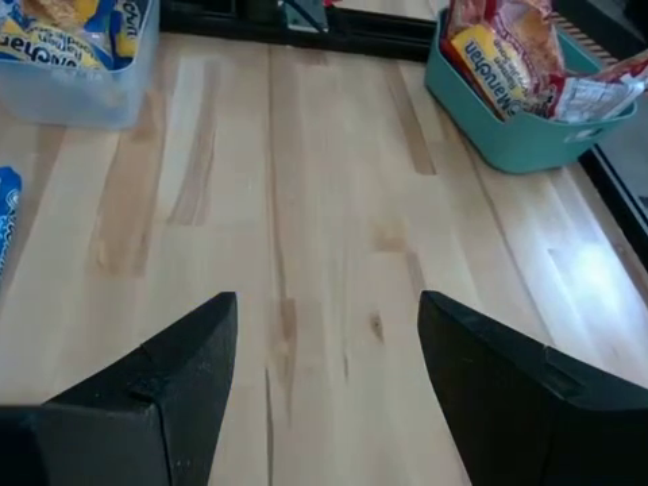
<question>The distance from the gripper fingertips to the teal tray seen at 529,135 is what? Tell me briefly.</question>
<answer>About 38.3 cm straight-line.</answer>
